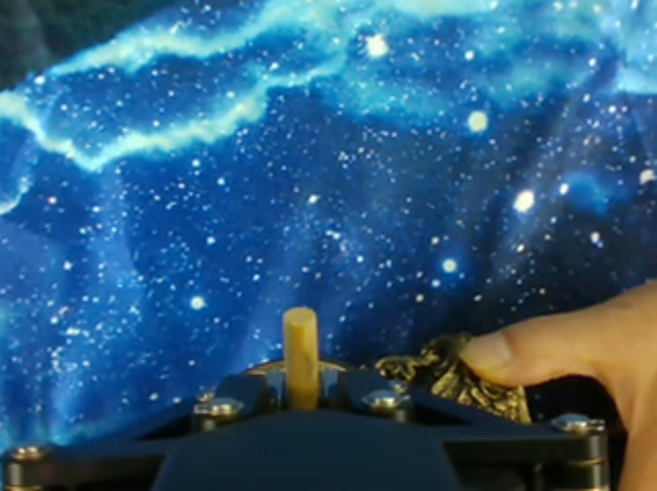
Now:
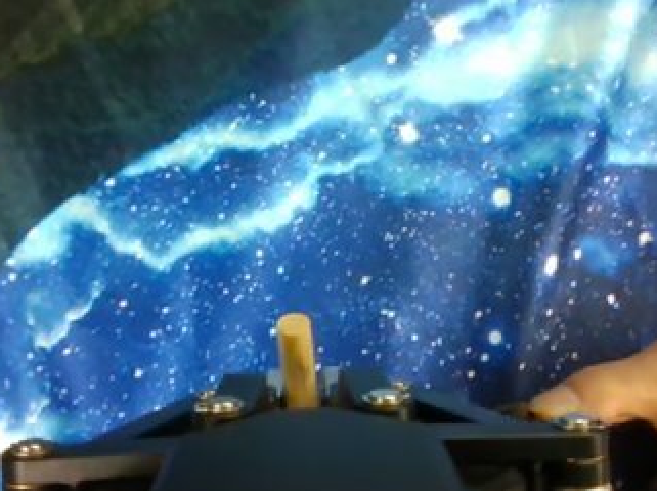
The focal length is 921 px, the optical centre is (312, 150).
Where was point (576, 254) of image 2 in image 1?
[561, 189]
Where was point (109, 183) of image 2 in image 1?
[38, 80]
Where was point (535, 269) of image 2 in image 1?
[502, 202]
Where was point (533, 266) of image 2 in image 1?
[500, 200]
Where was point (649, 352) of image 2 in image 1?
[615, 305]
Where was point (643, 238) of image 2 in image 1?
[645, 176]
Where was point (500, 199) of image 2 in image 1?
[476, 123]
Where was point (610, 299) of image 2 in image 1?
[594, 238]
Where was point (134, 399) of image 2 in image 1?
[62, 289]
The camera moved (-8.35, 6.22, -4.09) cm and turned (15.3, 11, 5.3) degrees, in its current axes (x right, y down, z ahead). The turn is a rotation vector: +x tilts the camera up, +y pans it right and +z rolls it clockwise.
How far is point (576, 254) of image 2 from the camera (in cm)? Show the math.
Match in image 1: (561, 189)
Lens distortion: small
With the camera's turn undone = (561, 189) rotated by (-15.3, -11, -5.3) degrees = (399, 423)
Disparity in x = 399 - 576 = -177 px
Pixels from centre = 399 - 312 = 87 px
Depth = (focal length · move right - pixels from centre · move ahead) / disparity = (921 · (-8.35) - 87 · (-4.09)) / (-177) = (-7690.35 - (-355.83)) / (-177) = -7334.52 / (-177) = 41.4 cm
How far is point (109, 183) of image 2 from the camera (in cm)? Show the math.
Match in image 1: (38, 80)
Lens distortion: small
With the camera's turn undone = (38, 80) rotated by (-15.3, -11, -5.3) degrees = (-172, 371)
Disparity in x = -172 - 109 = -281 px
Pixels from centre = -172 - 312 = -484 px
Depth = (focal length · move right - pixels from centre · move ahead) / disparity = (921 · (-8.35) - (-484) · (-4.09)) / (-281) = (-7690.35 - 1979.56) / (-281) = -9669.91 / (-281) = 34.4 cm
